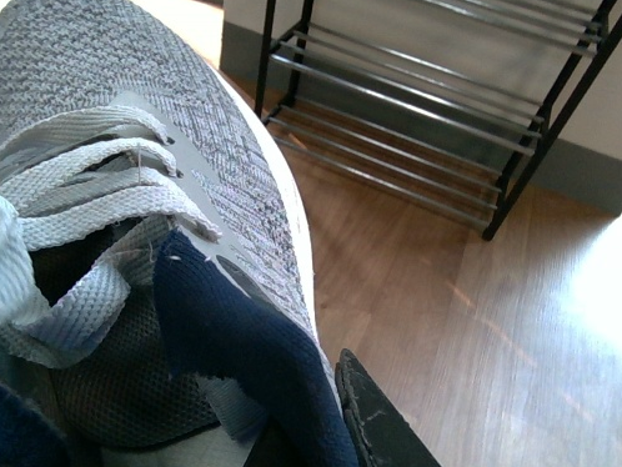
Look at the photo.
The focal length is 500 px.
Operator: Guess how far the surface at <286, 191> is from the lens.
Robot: 13.9 cm
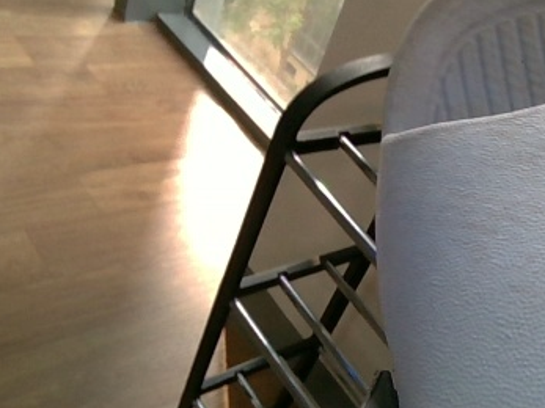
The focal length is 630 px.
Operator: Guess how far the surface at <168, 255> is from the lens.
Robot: 111.7 cm
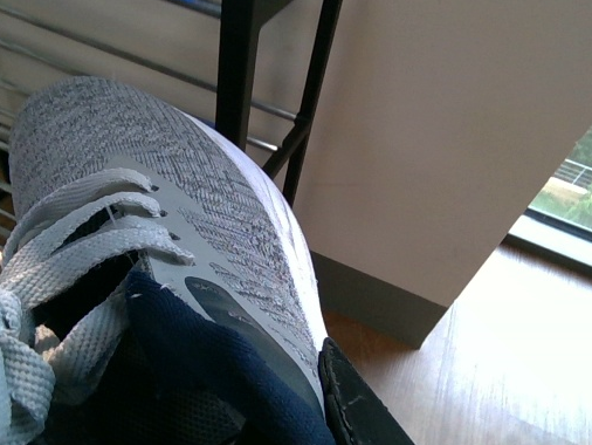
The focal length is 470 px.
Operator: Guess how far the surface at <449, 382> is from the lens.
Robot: 72.5 cm
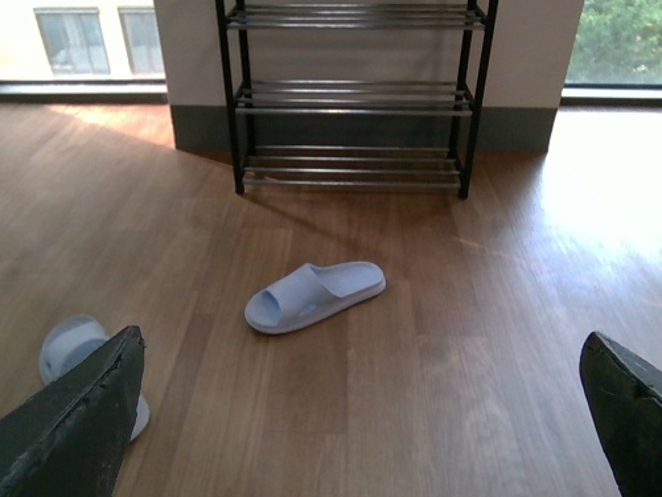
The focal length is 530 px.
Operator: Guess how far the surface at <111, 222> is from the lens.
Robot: 106.9 cm
